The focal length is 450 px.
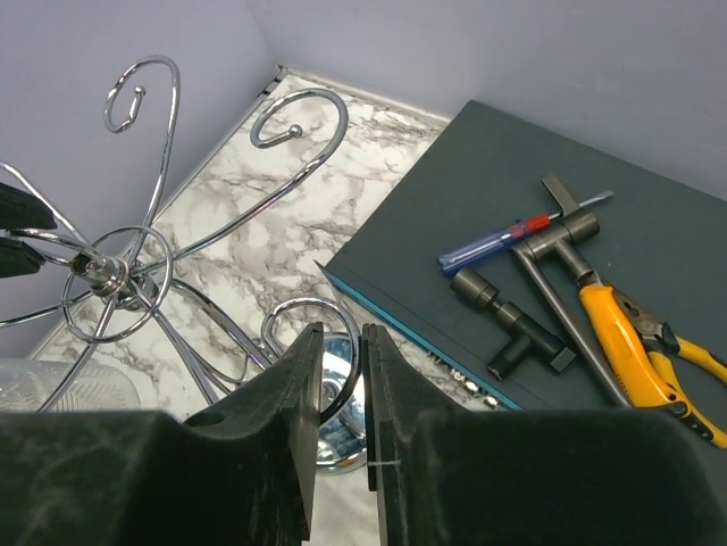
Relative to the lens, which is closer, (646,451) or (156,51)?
(646,451)

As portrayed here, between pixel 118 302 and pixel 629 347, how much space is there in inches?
15.08

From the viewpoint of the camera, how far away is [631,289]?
1.363 ft

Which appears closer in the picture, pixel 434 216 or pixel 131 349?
pixel 434 216

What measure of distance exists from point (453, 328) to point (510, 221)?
13.3 cm

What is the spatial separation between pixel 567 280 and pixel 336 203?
0.994 feet

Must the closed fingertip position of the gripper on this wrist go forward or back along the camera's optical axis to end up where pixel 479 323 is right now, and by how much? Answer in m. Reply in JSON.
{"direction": "forward", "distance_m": 0.286}

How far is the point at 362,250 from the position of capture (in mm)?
502

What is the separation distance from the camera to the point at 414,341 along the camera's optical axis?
0.48m

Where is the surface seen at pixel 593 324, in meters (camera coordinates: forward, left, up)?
(0.402, -0.206, -0.044)

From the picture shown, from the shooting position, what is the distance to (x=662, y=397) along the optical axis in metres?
0.35

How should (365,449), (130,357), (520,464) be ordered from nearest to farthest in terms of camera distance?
(520,464) < (365,449) < (130,357)

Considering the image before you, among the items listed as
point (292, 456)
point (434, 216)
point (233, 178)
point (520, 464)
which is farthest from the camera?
point (233, 178)

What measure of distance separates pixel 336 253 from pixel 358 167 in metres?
0.16

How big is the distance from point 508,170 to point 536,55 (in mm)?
119

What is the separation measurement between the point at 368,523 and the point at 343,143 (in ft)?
1.56

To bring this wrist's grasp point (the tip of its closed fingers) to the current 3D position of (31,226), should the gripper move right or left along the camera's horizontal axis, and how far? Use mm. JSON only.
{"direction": "left", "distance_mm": 119}

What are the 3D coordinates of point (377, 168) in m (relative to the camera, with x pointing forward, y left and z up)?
(0.602, -0.014, 0.145)

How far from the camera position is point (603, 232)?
445mm

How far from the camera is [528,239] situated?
439mm

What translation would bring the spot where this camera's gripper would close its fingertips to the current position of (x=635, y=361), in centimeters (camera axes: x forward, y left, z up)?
(22.1, -23.1, -5.2)

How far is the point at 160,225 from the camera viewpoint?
649 millimetres

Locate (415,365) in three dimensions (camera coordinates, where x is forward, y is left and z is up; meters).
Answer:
(0.476, -0.051, -0.095)

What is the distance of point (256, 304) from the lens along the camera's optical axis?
55.5 cm

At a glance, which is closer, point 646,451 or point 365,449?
point 646,451

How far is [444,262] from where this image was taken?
17.81 inches

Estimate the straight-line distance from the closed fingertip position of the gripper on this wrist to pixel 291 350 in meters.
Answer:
0.03
